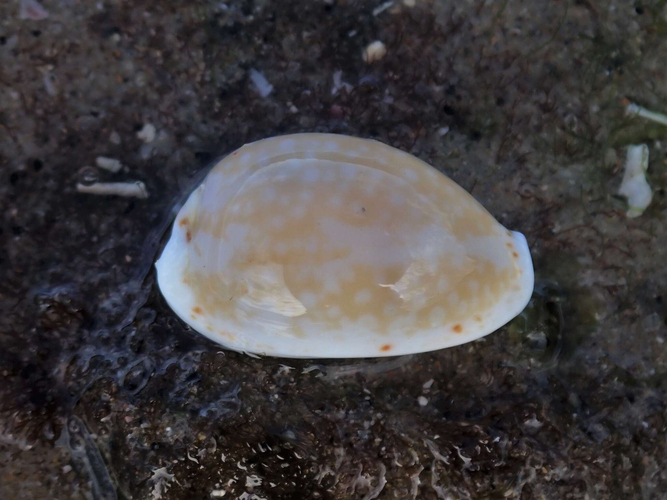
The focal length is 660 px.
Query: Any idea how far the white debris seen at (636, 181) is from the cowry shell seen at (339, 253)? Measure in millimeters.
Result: about 20 mm
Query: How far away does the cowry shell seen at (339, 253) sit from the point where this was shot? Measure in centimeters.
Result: about 3.2 cm
